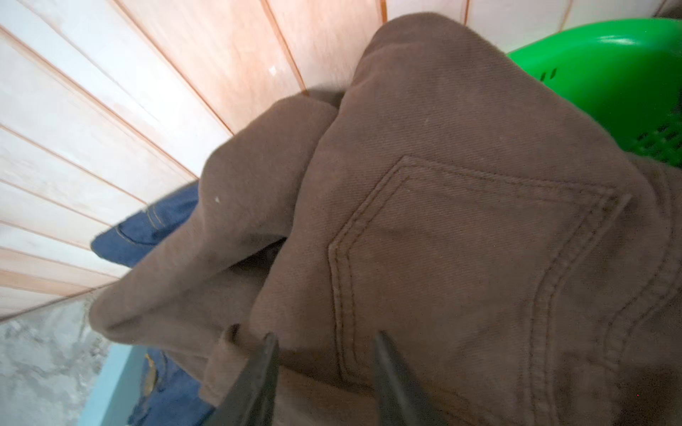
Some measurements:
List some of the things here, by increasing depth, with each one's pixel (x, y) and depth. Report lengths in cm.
- brown pants: [525, 266]; 12.4 cm
- blue denim jeans: [173, 399]; 14.8 cm

